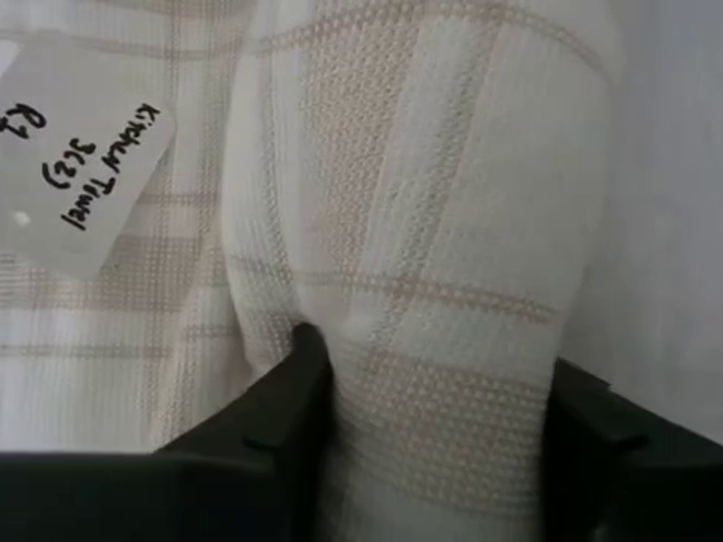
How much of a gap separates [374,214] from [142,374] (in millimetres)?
76

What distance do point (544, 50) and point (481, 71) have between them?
0.011 metres

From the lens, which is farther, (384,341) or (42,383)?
(42,383)

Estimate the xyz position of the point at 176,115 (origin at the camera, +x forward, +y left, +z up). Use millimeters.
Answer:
(122, 46, 39)

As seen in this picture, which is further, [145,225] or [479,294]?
[145,225]

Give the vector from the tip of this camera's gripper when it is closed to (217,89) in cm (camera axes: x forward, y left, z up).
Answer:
(1.3, 4.8, 6.6)

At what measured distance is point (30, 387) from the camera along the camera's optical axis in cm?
12.2

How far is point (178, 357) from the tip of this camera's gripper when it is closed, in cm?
5.5

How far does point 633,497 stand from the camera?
5.5 cm

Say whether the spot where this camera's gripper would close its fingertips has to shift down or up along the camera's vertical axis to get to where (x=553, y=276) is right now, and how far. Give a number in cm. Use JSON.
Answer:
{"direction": "up", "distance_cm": 2.0}

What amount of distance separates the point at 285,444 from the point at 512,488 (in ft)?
0.117

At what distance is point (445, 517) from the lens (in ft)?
0.233

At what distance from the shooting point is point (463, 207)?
0.071 metres

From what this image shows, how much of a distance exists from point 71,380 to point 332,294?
0.080m

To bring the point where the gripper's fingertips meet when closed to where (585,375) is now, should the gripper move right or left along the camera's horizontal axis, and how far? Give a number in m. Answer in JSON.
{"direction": "right", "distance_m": 0.025}

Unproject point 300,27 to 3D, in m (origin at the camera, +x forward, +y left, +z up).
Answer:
(0.078, 0.010, 0.039)

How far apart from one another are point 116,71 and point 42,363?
0.246ft

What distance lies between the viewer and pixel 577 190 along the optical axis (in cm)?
7.8

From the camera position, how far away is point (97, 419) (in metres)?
0.118

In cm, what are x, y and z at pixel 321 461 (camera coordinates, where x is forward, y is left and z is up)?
(8.4, 0.7, -3.3)

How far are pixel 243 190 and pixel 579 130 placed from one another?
0.061 meters

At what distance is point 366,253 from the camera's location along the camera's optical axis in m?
0.076

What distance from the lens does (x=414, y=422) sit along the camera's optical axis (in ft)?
0.234

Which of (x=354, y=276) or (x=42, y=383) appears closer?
(x=354, y=276)

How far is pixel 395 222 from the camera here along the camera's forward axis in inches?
2.89
